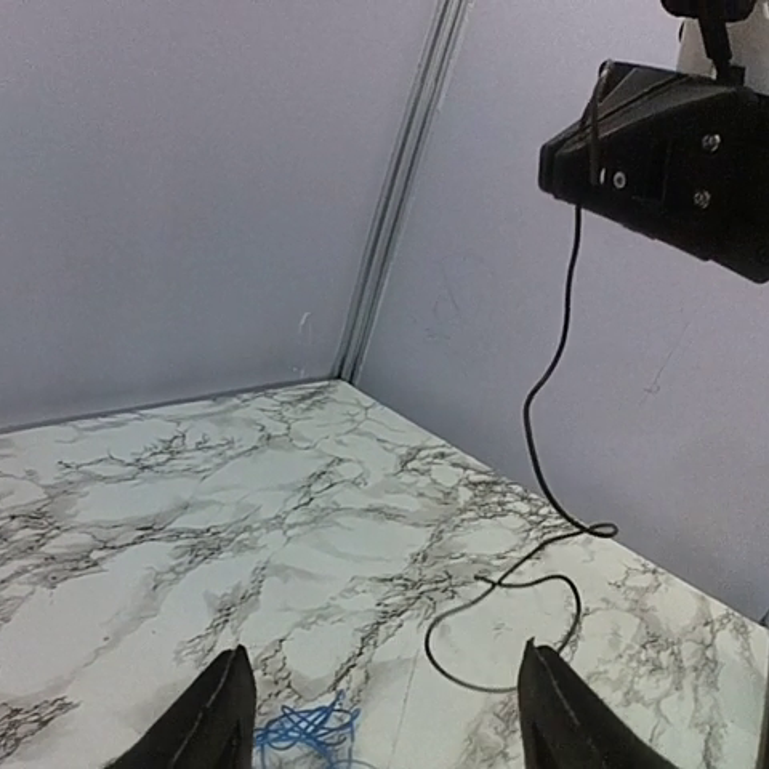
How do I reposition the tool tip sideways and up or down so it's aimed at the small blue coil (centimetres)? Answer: Go 3.6 centimeters left and 22.0 centimeters down.
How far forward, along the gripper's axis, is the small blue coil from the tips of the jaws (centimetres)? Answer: Something like 11.5 centimeters.
